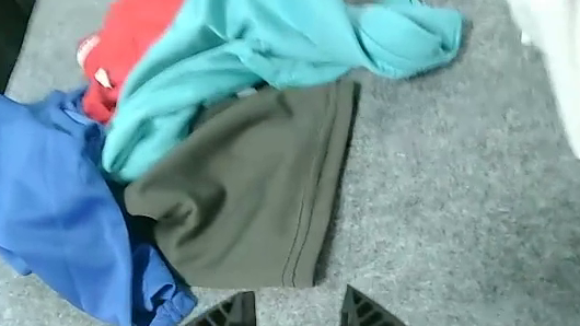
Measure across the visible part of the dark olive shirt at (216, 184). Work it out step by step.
Physical span ≈ 14.0 cm
Opposite edges: (130, 184), (339, 184)
Apparent span = 339 - 130 = 209 px
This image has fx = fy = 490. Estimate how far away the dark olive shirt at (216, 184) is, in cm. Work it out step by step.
Distance = focal length × physical span / apparent span = 490 × 14.0 / 209 = 32.8 cm
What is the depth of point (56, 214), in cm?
32.7
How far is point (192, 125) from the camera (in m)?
0.346
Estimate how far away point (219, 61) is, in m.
0.340
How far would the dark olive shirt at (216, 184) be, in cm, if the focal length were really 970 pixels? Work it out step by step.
Distance = focal length × physical span / apparent span = 970 × 14.0 / 209 = 65.0 cm
